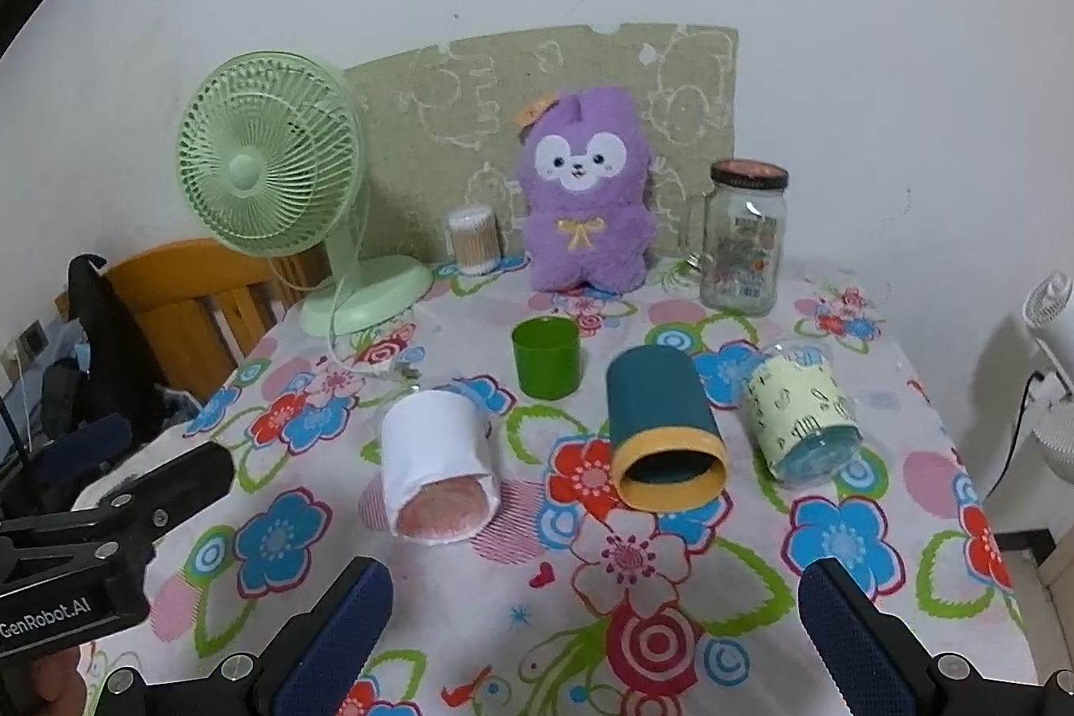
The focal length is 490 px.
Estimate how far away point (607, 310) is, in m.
0.465
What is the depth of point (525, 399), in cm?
37.2
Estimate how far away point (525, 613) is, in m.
0.242
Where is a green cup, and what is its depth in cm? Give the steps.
Pixel: (547, 359)
Edges: (514, 363), (580, 353)
Apparent size = sqrt((580 - 514)^2 + (363 - 353)^2) = 67 px
Actual size ≈ 4.9 cm
Depth = focal length * actual size / apparent size = 490 * 4.9 / 67 = 35.8 cm
